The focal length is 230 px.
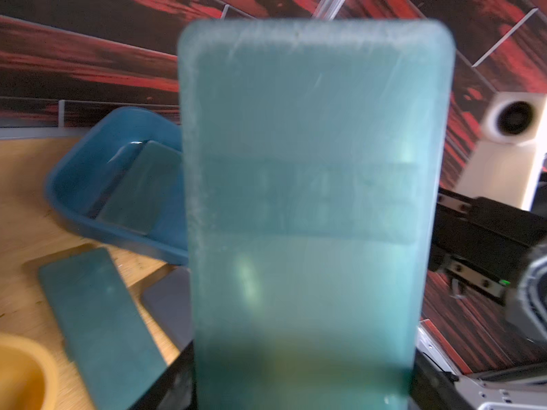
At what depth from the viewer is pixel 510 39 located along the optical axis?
1.413 ft

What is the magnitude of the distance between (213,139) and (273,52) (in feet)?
0.075

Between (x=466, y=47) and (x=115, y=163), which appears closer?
(x=115, y=163)

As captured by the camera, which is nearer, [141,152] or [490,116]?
[490,116]

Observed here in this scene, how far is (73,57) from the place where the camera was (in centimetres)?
35.4

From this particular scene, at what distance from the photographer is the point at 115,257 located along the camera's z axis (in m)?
0.356

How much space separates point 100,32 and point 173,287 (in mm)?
354

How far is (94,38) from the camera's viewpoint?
0.351 meters

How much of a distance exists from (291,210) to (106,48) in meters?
0.457

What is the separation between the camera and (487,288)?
0.162 meters

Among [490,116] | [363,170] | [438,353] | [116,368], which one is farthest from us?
[438,353]

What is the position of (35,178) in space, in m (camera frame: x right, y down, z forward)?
(-0.336, -0.035, 0.362)

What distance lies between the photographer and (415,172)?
0.052m

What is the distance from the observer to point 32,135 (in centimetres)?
39.6

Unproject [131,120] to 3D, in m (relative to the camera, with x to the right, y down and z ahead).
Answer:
(-0.242, -0.137, 0.423)

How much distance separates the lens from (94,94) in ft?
1.356

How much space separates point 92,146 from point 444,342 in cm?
97.4
